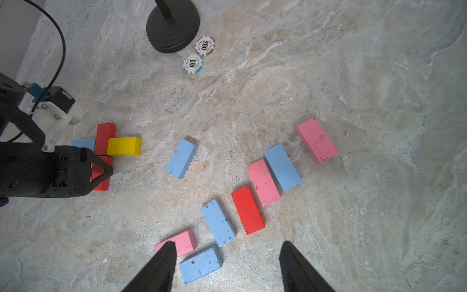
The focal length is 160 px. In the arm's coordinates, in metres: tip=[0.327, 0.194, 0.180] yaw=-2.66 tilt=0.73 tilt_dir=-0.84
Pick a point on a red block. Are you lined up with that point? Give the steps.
Red block: at (245, 204)
Going straight down, the gripper lands at: (249, 216)
Offset right in the image ≈ -0.006 m
Offset up in the image ≈ 0.017 m
Image right, in the arm's axes = (cos(yaw), sin(yaw)) = (cos(-2.66), sin(-2.66)) = (-0.886, -0.463)
Image up, in the arm's axes = (-sin(yaw), cos(yaw)) = (0.463, -0.886)
Move = offset right × image right + offset up × image up = -0.006 × (-0.886, -0.463) + 0.017 × (0.463, -0.886) = (0.013, -0.012) m
Goal = tip + move = (0.327, 0.194) + (0.013, -0.012) = (0.340, 0.182) m
Length of the move = √(0.013² + (-0.012)²) = 0.018 m
Lined up (within 0.02 m)? 0.018 < 0.02, so yes
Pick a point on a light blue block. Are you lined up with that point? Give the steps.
Light blue block: at (198, 266)
Going straight down, the gripper lands at: (249, 216)
Offset right in the image ≈ -0.077 m
Offset up in the image ≈ -0.066 m
Image right, in the arm's axes = (cos(yaw), sin(yaw)) = (cos(-2.66), sin(-2.66)) = (-0.886, -0.463)
Image up, in the arm's axes = (-sin(yaw), cos(yaw)) = (0.463, -0.886)
Move = offset right × image right + offset up × image up = -0.077 × (-0.886, -0.463) + (-0.066) × (0.463, -0.886) = (0.038, 0.094) m
Goal = tip + move = (0.327, 0.194) + (0.038, 0.094) = (0.365, 0.288) m
Length of the move = √(0.038² + 0.094²) = 0.101 m
Lined up (within 0.02 m)? 0.101 ≥ 0.02, so no
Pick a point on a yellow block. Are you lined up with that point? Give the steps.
Yellow block: at (122, 146)
Going straight down, the gripper lands at: (249, 216)
Offset right in the image ≈ -0.232 m
Offset up in the image ≈ 0.110 m
Image right, in the arm's axes = (cos(yaw), sin(yaw)) = (cos(-2.66), sin(-2.66)) = (-0.886, -0.463)
Image up, in the arm's axes = (-sin(yaw), cos(yaw)) = (0.463, -0.886)
Move = offset right × image right + offset up × image up = -0.232 × (-0.886, -0.463) + 0.110 × (0.463, -0.886) = (0.256, 0.010) m
Goal = tip + move = (0.327, 0.194) + (0.256, 0.010) = (0.583, 0.204) m
Length of the move = √(0.256² + 0.010²) = 0.256 m
Lined up (within 0.02 m)? 0.256 ≥ 0.02, so no
